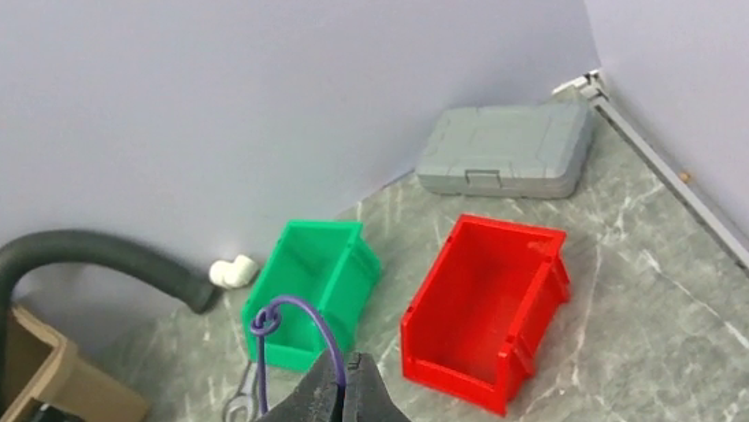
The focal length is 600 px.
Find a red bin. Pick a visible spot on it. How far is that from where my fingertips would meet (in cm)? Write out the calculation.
Where the fingertips would meet: pixel (345, 365), depth ≈ 14.9 cm
Red bin: pixel (492, 293), depth ≈ 65.8 cm
Ahead = object depth - fingertip depth = 65.8 - 14.9 = 50.9 cm
Right of the fingertips ≈ 14.3 cm
Down from the fingertips ≈ -1.5 cm
Total distance = √(ahead² + right² + down²) = √(50.9² + 14.3² + (-1.5)²) = 52.9 cm
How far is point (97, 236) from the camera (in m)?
0.802
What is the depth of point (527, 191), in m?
0.695
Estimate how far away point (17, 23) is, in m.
0.603
